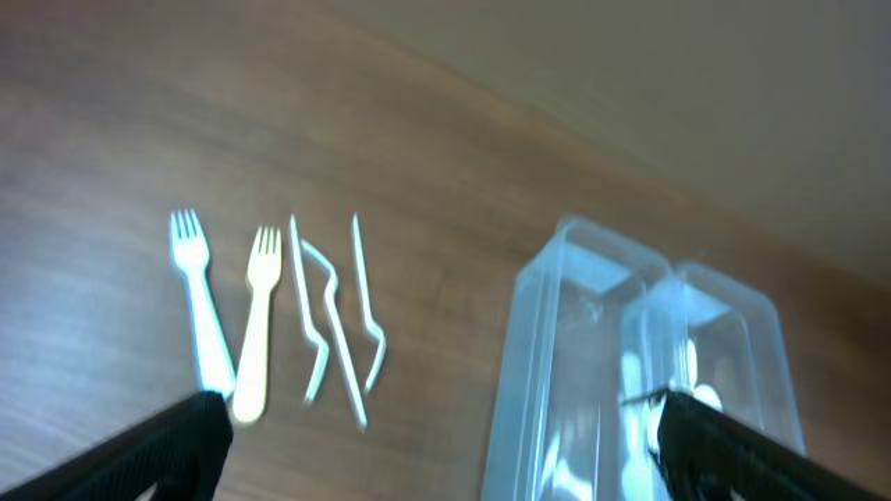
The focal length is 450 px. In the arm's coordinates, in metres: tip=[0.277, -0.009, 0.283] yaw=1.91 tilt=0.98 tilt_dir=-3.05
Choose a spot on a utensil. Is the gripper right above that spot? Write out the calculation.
Utensil: pixel (372, 327)
Spot straight below the gripper: (307, 462)
Error right in the picture ~ 0.041 m
Error up in the picture ~ 0.113 m
Picture right, in the arm's axes = (cos(yaw), sin(yaw)) = (cos(1.91), sin(1.91)) = (-0.333, 0.943)
Picture up, in the arm's axes = (-sin(yaw), cos(yaw)) = (-0.943, -0.333)
Move = error right * picture right + error up * picture up = 0.041 * (-0.333, 0.943) + 0.113 * (-0.943, -0.333) = (-0.120, 0.001) m
New position = tip + move = (0.277, -0.009) + (-0.120, 0.001) = (0.157, -0.008) m
Length of the move = sqrt((-0.120)**2 + 0.001**2) = 0.120 m
Lined up (within 0.02 m)? 0.120 >= 0.02, so no
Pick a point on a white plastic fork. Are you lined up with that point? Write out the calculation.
White plastic fork: pixel (190, 251)
Spot straight below the gripper: (307, 462)
Error right in the picture ~ -0.120 m
Error up in the picture ~ 0.158 m
Picture right, in the arm's axes = (cos(yaw), sin(yaw)) = (cos(1.91), sin(1.91)) = (-0.333, 0.943)
Picture up, in the arm's axes = (-sin(yaw), cos(yaw)) = (-0.943, -0.333)
Move = error right * picture right + error up * picture up = -0.120 * (-0.333, 0.943) + 0.158 * (-0.943, -0.333) = (-0.109, -0.166) m
New position = tip + move = (0.277, -0.009) + (-0.109, -0.166) = (0.168, -0.175) m
Length of the move = sqrt((-0.109)**2 + (-0.166)**2) = 0.199 m
Lined up (within 0.02 m)? 0.199 >= 0.02, so no
